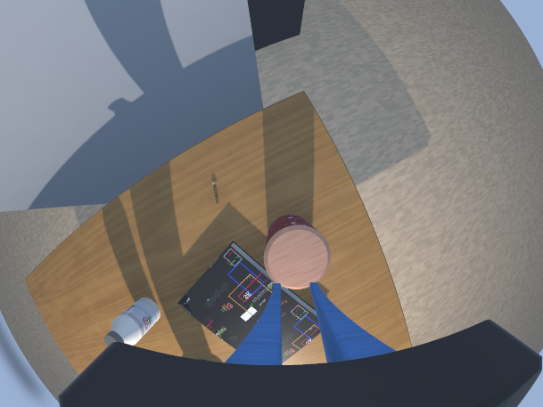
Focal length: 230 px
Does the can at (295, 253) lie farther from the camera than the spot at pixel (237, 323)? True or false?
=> false
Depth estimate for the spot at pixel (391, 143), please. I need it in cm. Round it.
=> about 115 centimetres
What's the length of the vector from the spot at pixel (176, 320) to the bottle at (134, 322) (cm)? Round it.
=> about 9 centimetres
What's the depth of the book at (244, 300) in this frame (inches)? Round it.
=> about 12 inches
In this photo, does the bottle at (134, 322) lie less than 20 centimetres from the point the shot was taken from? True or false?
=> false
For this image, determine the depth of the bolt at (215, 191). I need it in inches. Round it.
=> about 13 inches
